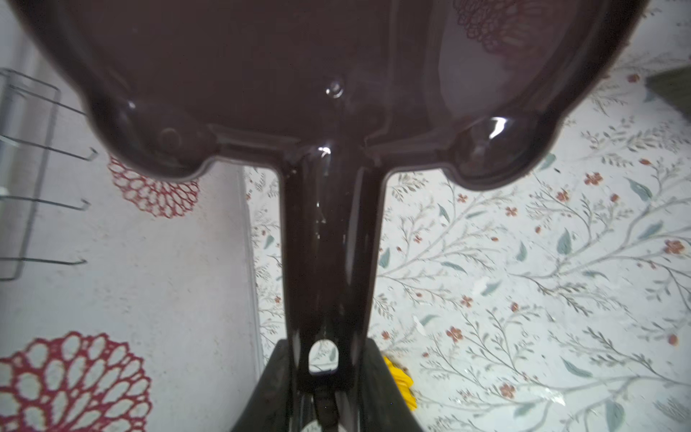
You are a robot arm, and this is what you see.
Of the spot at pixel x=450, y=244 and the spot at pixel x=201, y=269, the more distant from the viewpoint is the spot at pixel x=201, y=269.
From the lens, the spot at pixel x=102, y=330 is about 0.34m away.
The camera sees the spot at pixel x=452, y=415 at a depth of 0.33m.
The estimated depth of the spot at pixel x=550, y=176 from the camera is 0.33m.
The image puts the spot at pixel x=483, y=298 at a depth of 0.33m.
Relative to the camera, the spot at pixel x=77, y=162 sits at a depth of 0.36m.
